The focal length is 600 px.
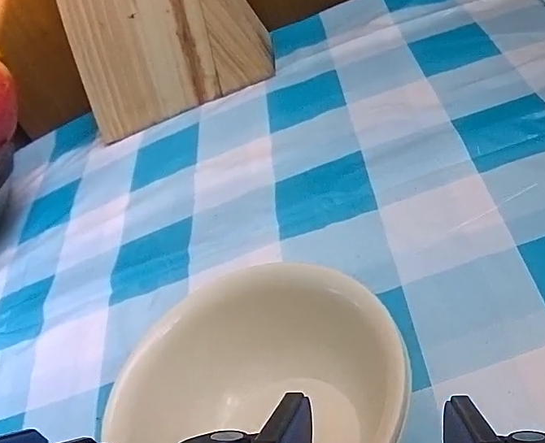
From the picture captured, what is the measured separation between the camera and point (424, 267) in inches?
10.89

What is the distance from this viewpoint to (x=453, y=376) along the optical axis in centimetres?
23.0

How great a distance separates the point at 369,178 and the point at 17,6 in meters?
0.38

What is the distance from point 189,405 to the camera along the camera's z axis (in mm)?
233

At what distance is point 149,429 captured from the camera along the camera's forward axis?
0.22 m

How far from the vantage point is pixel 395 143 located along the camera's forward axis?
0.35 m

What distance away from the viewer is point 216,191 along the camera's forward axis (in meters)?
0.39

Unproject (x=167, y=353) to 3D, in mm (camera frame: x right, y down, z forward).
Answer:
(-42, 52, 236)

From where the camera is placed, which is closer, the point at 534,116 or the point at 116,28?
the point at 534,116

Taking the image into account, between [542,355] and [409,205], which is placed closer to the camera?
[542,355]

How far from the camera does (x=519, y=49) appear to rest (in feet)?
1.24

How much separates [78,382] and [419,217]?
0.21 m

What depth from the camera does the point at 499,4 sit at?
0.43 meters

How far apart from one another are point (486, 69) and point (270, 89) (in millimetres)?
166

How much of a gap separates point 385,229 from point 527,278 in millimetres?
80

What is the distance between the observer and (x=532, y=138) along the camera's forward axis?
308mm

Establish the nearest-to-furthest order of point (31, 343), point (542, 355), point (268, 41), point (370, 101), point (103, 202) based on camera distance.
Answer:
1. point (542, 355)
2. point (31, 343)
3. point (370, 101)
4. point (103, 202)
5. point (268, 41)

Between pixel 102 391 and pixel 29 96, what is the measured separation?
0.36 metres

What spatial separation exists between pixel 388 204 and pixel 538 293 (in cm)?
10.0

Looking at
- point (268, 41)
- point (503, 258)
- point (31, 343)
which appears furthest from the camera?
point (268, 41)

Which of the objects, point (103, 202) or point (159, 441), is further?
point (103, 202)

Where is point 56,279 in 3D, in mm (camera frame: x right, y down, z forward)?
(-150, 37, 401)

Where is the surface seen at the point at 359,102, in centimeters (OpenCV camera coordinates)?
(5.7, -8.0, 39.9)
